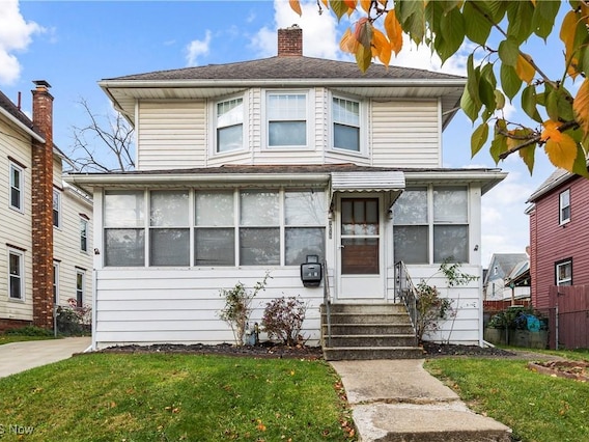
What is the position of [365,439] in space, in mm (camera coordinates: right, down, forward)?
(649, 1994, 4903)

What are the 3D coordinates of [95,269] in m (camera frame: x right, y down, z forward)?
(-3.95, 0.96, 10.81)

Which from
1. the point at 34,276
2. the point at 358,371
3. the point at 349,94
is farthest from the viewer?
the point at 34,276

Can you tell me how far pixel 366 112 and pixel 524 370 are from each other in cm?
718

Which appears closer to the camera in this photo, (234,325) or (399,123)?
(234,325)

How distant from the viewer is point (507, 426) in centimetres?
517

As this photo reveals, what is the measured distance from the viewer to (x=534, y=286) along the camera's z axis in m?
22.7

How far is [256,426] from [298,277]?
5426mm

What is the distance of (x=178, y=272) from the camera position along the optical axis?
10796 mm

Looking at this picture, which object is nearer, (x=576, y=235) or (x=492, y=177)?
(x=492, y=177)

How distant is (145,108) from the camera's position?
1279 centimetres

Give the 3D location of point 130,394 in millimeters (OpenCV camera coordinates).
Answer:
(-1926, 2036, 6363)

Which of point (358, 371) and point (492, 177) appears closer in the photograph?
point (358, 371)

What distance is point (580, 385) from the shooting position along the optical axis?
21.1ft

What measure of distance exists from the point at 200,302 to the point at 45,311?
9664 mm

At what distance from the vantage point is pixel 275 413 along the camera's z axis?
224 inches

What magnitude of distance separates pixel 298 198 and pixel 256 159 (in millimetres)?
1707

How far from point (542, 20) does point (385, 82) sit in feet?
35.4

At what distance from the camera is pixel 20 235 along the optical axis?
17.3 m

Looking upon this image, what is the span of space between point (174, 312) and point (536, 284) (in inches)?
676

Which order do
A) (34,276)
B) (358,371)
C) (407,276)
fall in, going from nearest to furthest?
(358,371)
(407,276)
(34,276)

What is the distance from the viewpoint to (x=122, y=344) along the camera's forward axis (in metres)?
10.6

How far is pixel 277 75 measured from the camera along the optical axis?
495 inches
